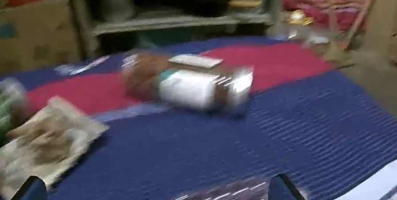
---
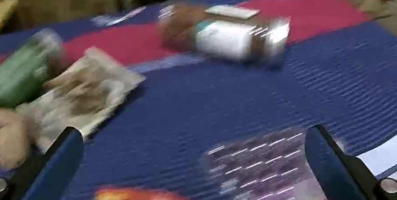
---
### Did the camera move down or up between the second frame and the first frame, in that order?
Up.

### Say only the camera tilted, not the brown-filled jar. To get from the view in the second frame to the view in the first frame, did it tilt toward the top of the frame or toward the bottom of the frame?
Toward the top of the frame.

